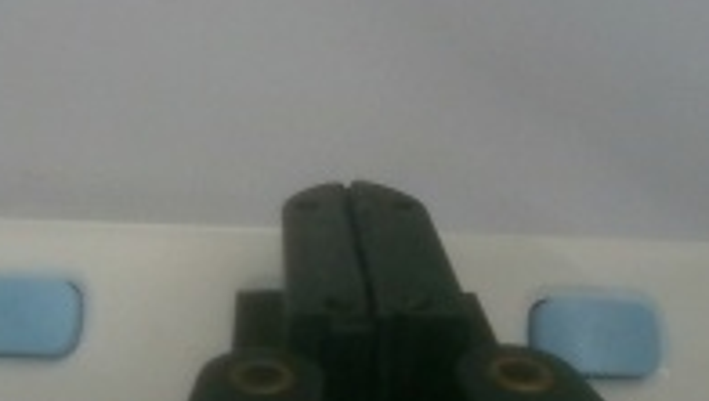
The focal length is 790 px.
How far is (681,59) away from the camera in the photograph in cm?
17.1

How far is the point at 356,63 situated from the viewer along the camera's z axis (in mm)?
164

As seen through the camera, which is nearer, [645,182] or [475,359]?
[475,359]

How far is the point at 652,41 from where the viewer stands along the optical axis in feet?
0.56

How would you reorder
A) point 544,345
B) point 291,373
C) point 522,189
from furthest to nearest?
point 522,189, point 544,345, point 291,373

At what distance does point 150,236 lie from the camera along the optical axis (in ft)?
0.39

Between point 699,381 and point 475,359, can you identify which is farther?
point 699,381

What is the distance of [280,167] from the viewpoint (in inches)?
6.14

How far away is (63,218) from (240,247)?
4.9 cm

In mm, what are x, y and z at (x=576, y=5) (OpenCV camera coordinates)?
(47, -42, 174)

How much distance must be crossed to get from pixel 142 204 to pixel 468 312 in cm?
8.9

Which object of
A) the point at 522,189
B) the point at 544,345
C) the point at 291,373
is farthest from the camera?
the point at 522,189

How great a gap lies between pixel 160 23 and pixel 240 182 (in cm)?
4.0

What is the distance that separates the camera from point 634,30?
0.17 m

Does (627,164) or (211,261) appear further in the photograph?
(627,164)

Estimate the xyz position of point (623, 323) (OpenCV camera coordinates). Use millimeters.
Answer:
(39, 18, 118)

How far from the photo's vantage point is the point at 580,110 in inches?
6.52

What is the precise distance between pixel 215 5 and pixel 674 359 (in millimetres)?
110

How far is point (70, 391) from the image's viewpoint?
11.0 centimetres

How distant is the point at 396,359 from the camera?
7.8cm

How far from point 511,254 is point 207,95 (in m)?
0.07

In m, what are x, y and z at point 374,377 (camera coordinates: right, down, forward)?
(0.002, 0.017, 0.078)

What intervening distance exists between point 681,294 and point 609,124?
0.170 feet
